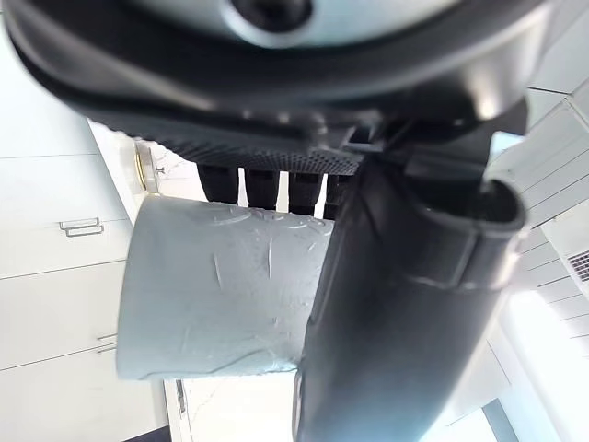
Comparing the spot at pixel x=51, y=221 with the spot at pixel x=334, y=411, the nearer to the camera is the spot at pixel x=334, y=411.
Checking the spot at pixel x=129, y=301 against the spot at pixel x=379, y=294, the farther from the camera turns out to be the spot at pixel x=129, y=301.
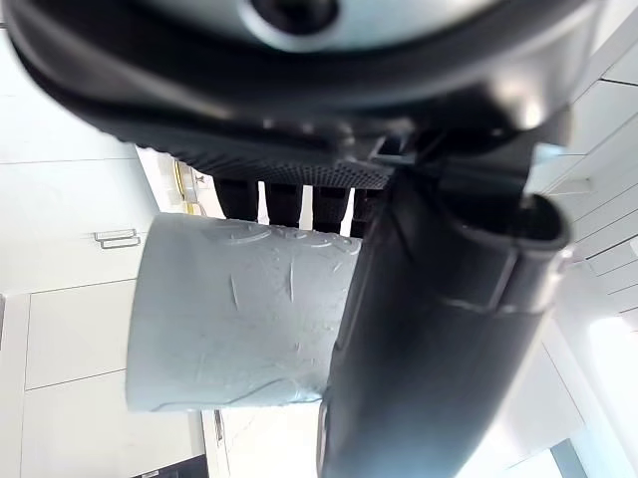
Comparing the spot at pixel x=191, y=275 with the spot at pixel x=361, y=319, the nearer to the camera is the spot at pixel x=361, y=319.
Checking the spot at pixel x=442, y=443 against the spot at pixel x=133, y=343, the farther from the camera turns out to be the spot at pixel x=133, y=343.
